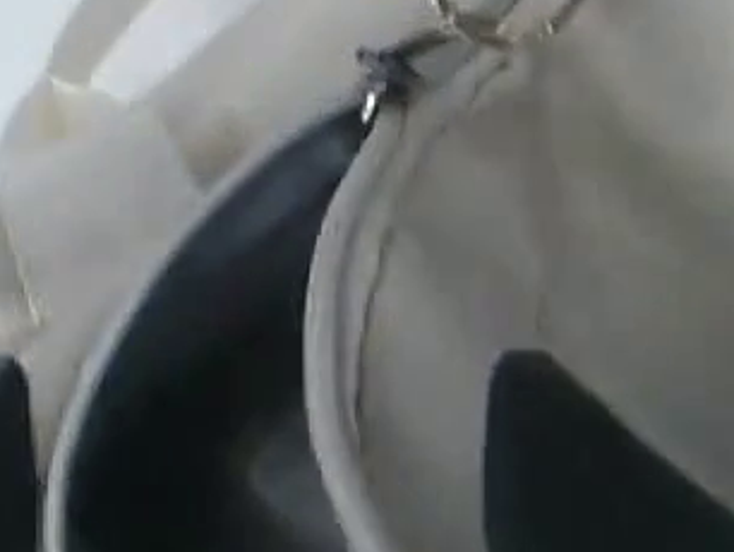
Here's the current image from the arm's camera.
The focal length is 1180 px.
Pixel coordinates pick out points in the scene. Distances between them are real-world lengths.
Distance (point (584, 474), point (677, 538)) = 1 cm
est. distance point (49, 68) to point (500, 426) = 29 cm
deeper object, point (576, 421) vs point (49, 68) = point (49, 68)
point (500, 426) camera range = 11 cm
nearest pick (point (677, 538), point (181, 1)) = point (677, 538)
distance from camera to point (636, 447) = 10 cm
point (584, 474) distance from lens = 10 cm
